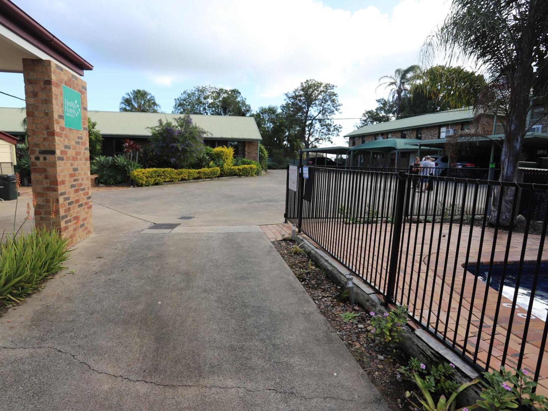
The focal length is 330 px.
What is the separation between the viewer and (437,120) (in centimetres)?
2670

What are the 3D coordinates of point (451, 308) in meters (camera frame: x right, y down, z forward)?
(1.71, 0.99, 3.28)

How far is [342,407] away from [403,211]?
5.94ft

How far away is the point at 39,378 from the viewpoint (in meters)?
2.30

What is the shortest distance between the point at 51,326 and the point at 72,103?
3.79 metres

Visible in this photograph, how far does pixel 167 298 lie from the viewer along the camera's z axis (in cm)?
362

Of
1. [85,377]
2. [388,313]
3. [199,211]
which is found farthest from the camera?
[199,211]

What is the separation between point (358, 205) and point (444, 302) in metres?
1.55

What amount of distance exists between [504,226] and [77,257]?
338 inches

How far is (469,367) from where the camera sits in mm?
2225

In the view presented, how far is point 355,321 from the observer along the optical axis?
10.9 feet

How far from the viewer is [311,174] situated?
5.71 m

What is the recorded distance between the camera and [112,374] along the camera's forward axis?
7.80ft

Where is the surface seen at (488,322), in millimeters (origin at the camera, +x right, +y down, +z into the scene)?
(1929, 1053, 3077)

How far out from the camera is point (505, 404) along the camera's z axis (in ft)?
5.79

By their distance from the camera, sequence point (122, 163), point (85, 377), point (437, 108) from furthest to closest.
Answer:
point (437, 108), point (122, 163), point (85, 377)

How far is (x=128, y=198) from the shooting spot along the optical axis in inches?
466

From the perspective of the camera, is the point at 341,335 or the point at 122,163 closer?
the point at 341,335

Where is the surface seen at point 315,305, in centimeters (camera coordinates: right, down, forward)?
(45, 108, 365)

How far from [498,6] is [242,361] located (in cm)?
778

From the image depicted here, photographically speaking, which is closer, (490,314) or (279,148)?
(490,314)

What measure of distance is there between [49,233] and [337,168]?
4.28 m

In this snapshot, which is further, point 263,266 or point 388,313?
point 263,266
